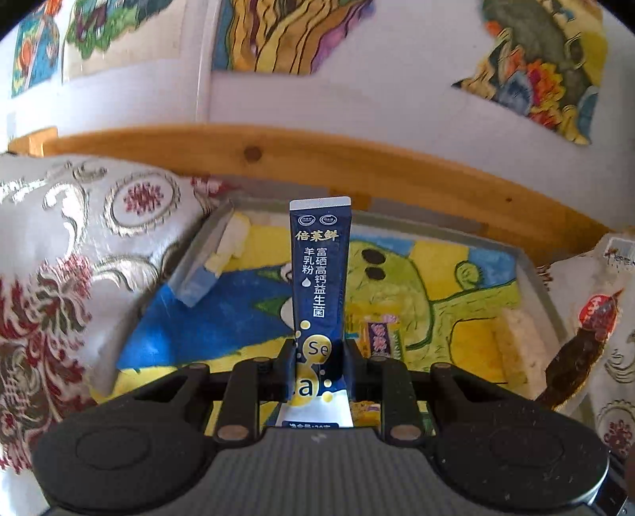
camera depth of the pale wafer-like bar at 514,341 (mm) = 201
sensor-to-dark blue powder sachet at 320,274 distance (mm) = 165
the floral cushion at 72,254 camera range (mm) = 170
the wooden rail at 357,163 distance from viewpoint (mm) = 277
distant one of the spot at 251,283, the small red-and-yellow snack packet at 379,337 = spot at 251,283
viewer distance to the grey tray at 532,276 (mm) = 268
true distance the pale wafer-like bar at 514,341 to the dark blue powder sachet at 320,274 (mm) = 175
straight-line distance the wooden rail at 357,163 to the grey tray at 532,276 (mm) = 231
